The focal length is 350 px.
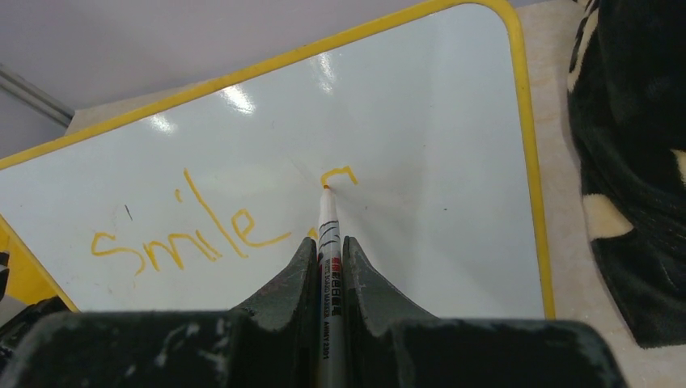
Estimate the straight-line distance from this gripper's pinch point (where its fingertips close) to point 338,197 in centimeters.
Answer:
5.8

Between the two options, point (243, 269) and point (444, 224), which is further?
point (243, 269)

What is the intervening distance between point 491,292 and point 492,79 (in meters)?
0.129

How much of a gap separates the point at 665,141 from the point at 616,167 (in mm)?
44

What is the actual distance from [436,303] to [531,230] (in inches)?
2.94

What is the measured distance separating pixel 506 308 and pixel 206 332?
0.754ft

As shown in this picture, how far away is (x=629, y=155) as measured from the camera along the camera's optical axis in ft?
0.948

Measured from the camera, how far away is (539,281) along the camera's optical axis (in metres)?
0.210

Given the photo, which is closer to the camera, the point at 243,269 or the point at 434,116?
the point at 434,116

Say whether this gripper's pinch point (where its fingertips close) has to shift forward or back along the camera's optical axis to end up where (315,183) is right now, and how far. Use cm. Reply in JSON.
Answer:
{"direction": "forward", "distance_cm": 5.2}

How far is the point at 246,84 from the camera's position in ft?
0.593

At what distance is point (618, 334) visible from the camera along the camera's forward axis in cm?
28.0

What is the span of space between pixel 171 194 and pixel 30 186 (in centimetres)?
10.1

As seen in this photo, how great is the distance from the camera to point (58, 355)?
0.104 ft

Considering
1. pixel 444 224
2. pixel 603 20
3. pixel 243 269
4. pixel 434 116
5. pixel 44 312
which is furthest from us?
pixel 603 20

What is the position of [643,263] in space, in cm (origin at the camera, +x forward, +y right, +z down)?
(28.3, 24.6, 5.5)

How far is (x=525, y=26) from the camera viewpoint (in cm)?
44.5

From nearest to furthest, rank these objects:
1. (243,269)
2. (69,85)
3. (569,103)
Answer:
(243,269) → (569,103) → (69,85)

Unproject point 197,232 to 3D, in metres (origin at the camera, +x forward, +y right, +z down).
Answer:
(0.228, -0.095, 0.024)

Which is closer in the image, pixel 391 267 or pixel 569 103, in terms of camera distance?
pixel 391 267

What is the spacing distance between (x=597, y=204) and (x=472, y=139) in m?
0.221

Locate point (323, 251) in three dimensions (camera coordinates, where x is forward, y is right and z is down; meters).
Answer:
(0.121, -0.007, 0.019)

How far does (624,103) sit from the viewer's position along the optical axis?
0.287 meters

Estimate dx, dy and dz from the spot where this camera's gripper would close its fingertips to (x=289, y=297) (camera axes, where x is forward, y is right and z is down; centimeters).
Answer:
(-6.6, -0.9, 0.3)

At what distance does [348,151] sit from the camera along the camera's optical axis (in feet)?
0.623

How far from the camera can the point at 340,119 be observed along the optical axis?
183 millimetres

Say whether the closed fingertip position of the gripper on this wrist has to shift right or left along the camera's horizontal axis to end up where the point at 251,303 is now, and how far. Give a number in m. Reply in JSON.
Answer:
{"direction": "left", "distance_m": 0.017}
